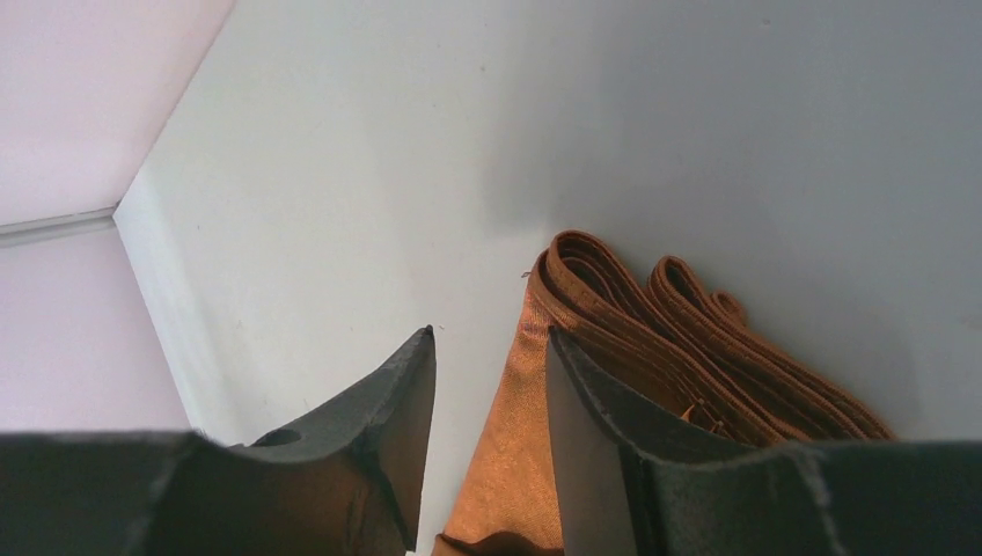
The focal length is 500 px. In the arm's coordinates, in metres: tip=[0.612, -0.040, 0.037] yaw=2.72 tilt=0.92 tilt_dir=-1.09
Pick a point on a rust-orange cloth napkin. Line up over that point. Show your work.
Rust-orange cloth napkin: pixel (662, 333)
Spot straight below the gripper: (513, 323)
Offset right in the picture ≈ 0.049 m
Offset up in the picture ≈ 0.016 m
Picture right, in the arm's axes = (cos(yaw), sin(yaw)) = (cos(2.72), sin(2.72)) = (-0.912, 0.409)
Picture up, in the arm's axes = (-sin(yaw), cos(yaw)) = (-0.409, -0.912)
Move = offset right × picture right + offset up × picture up = 0.049 × (-0.912, 0.409) + 0.016 × (-0.409, -0.912) = (-0.051, 0.005) m
New position = tip + move = (0.612, -0.040) + (-0.051, 0.005) = (0.561, -0.035) m
Length of the move = √((-0.051)² + 0.005²) = 0.051 m
Already lined up (within 0.02 m)? 0.051 ≥ 0.02, so no
